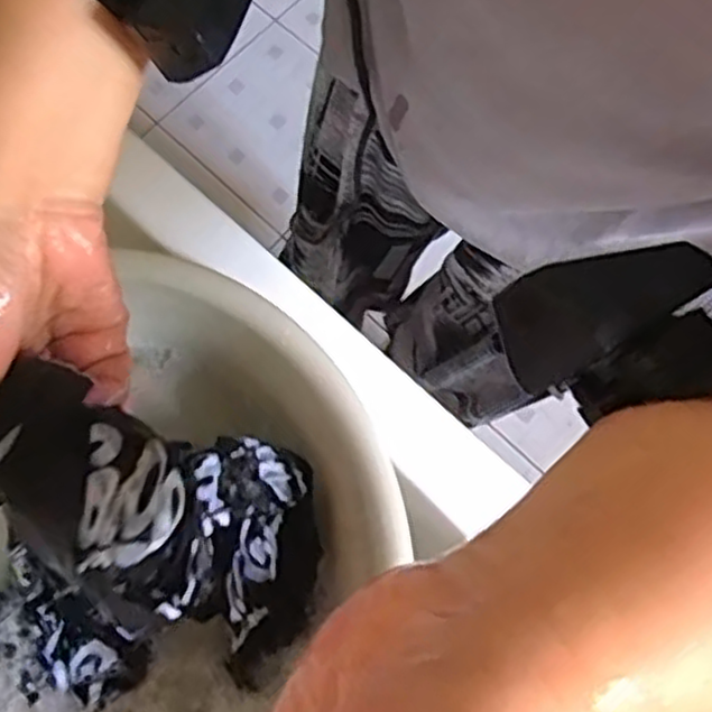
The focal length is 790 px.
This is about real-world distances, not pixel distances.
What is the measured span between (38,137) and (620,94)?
0.185 m

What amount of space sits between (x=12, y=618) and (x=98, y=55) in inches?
13.99

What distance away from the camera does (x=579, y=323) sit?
0.747 ft

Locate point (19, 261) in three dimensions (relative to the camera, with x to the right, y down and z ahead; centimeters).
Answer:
(-11.2, -3.1, 25.1)

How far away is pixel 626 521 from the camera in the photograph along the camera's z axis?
0.605 feet

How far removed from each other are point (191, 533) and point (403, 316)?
0.727m

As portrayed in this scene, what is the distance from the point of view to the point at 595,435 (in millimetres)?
228

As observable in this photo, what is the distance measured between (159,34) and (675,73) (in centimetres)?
15.5

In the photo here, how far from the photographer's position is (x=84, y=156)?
0.264 metres

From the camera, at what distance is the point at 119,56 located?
0.865 feet

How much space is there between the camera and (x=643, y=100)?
0.226m

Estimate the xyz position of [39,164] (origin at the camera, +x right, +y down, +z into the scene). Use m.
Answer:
(-0.108, -0.065, 0.252)

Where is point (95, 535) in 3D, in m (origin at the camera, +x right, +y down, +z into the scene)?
(-0.080, 0.054, 0.249)

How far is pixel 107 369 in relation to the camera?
0.287m

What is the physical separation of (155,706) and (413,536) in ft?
0.611

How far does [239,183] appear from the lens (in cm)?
117.5

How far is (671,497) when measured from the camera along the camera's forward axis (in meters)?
0.188
